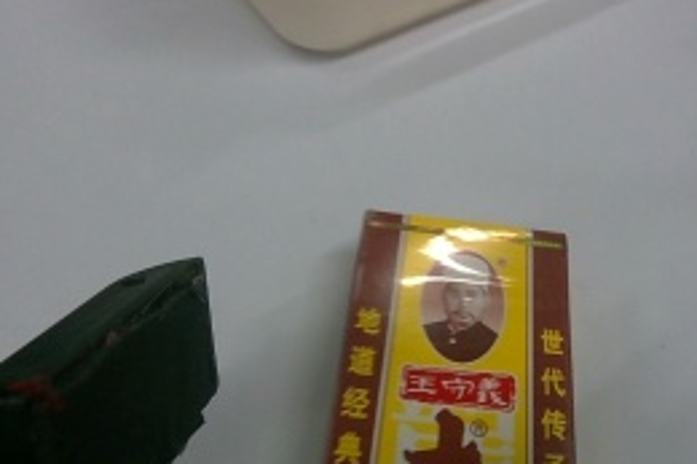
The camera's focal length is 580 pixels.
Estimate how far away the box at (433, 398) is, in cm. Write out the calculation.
Real span ~ 5.7 cm
Opposite edges: (339, 398), (572, 398)
Span in pixels = 572 - 339 = 233 px
Distance = focal length * real span / span in pixels = 580 * 5.7 / 233 = 14.2 cm
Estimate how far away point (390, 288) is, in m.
0.155
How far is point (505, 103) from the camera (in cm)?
23.0
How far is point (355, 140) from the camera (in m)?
0.212
